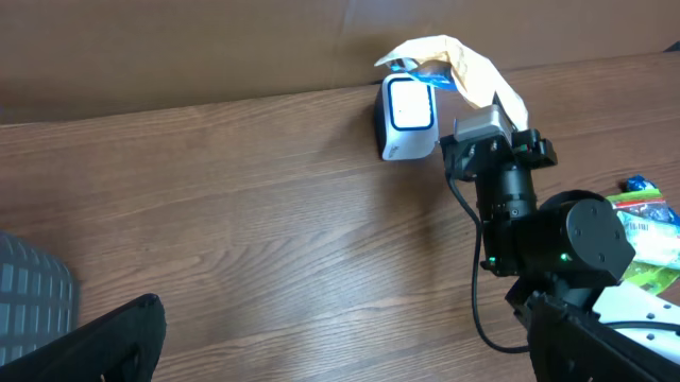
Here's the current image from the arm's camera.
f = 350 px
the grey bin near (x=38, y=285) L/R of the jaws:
left
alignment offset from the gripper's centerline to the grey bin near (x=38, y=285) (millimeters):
left: 320 and down: 175
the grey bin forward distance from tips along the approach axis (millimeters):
207
